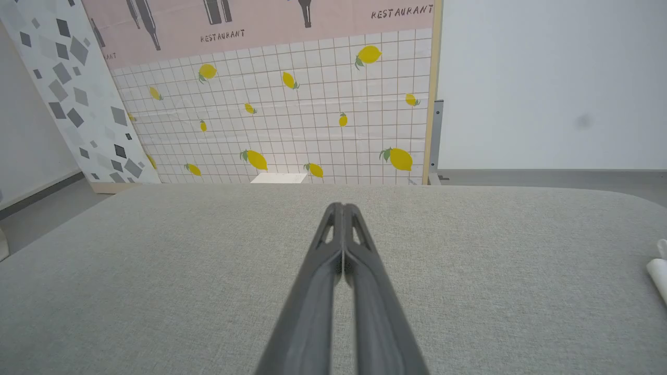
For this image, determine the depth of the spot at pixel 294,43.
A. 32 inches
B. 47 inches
A
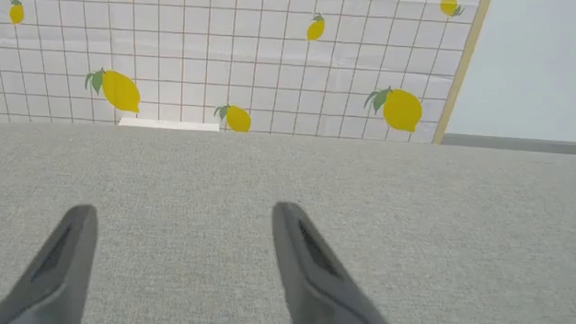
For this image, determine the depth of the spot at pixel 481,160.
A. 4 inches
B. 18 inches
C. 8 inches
B
